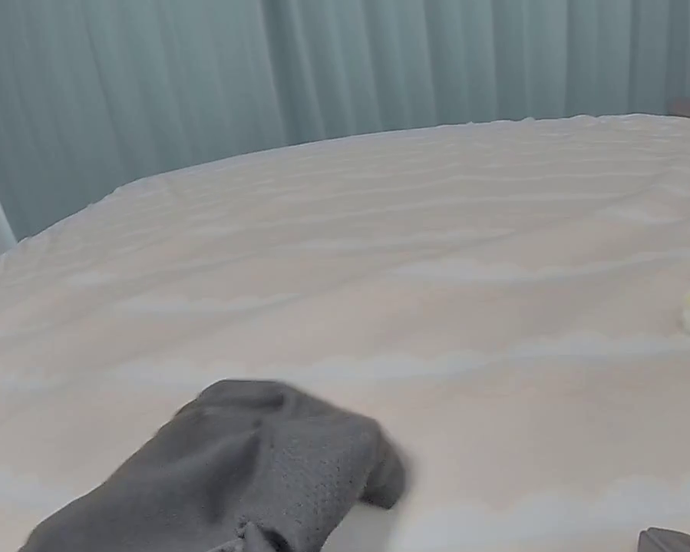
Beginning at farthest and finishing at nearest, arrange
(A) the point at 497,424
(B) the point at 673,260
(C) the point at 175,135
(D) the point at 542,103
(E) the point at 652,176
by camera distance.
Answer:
(C) the point at 175,135
(D) the point at 542,103
(E) the point at 652,176
(B) the point at 673,260
(A) the point at 497,424

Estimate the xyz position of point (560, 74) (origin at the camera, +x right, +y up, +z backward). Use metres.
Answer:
(0.626, 0.654, -1.066)

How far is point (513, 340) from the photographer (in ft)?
0.54

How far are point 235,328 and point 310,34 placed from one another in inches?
49.61

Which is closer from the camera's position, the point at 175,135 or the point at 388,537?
the point at 388,537

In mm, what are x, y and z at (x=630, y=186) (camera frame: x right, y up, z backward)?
(273, 100, -327)

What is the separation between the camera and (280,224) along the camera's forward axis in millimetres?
398

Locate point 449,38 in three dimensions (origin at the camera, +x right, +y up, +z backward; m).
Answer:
(0.279, 0.731, -1.112)

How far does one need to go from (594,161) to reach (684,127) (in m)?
0.46

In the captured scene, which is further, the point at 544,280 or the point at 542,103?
the point at 542,103

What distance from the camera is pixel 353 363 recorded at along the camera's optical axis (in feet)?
0.58

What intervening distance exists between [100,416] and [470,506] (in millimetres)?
185

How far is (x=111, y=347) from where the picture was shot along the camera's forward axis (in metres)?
0.25

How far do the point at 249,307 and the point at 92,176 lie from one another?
6.229 feet

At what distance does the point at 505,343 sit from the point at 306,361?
0.302 feet

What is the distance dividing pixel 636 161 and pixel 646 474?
1.525 ft

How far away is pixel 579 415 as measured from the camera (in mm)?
118

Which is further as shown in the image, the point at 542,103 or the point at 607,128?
the point at 542,103

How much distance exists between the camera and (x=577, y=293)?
0.18 m

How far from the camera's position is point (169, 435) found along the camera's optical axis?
0.13 metres

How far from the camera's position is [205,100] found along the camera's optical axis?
1.41m

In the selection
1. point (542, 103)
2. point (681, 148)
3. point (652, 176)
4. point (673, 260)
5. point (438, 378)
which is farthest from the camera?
point (542, 103)

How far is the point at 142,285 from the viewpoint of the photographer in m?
0.34
